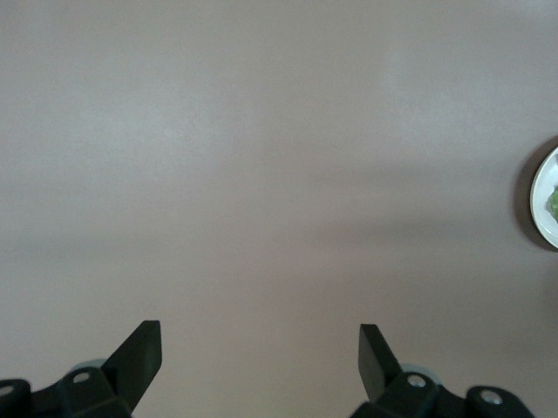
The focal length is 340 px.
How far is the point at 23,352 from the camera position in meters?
0.578

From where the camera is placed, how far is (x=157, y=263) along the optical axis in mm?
552

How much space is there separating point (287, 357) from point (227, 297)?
151mm

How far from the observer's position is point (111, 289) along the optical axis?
559mm

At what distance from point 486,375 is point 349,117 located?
516mm

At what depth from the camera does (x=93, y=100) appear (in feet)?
1.655

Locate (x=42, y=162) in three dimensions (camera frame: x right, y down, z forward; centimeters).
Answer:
(-37.2, -7.8, 52.0)

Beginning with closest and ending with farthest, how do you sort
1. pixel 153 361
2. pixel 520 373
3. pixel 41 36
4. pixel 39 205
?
pixel 153 361 → pixel 41 36 → pixel 39 205 → pixel 520 373

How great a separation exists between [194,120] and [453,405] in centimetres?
49.2

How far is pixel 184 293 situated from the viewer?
1.844 ft

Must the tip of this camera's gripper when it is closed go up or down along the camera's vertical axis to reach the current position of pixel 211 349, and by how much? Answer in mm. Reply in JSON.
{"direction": "down", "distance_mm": 174}

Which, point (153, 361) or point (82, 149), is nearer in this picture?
point (153, 361)

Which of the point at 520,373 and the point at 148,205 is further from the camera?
the point at 520,373

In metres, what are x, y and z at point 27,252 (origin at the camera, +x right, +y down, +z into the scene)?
(-0.415, 0.064, 0.546)

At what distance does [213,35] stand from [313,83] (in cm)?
16.2

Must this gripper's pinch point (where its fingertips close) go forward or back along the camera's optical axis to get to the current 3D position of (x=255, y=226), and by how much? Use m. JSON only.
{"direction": "forward", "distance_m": 0.378}

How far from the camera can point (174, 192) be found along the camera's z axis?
1.743 ft

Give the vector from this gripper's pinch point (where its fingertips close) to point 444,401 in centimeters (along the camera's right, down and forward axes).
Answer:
(5.9, -0.5, -6.3)

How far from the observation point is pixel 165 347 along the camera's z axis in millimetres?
580

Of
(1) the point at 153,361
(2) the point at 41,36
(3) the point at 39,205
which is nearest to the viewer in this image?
(1) the point at 153,361

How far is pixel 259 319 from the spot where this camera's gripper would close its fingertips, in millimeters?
426

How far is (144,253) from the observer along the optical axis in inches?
21.60

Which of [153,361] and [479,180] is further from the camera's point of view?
[479,180]

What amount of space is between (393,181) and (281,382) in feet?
1.304

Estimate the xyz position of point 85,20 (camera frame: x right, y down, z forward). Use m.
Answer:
(-0.285, -0.279, 0.484)

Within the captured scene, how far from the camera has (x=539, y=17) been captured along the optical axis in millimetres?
492

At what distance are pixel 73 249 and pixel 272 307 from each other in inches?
13.35
